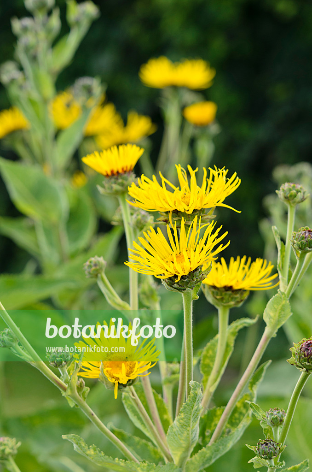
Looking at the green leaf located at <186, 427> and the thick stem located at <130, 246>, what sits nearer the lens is the green leaf.
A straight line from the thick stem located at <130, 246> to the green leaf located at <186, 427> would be 12.5 cm long.
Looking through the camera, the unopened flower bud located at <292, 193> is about 44.8 cm away.
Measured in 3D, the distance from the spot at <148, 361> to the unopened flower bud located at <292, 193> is 14.4 cm.
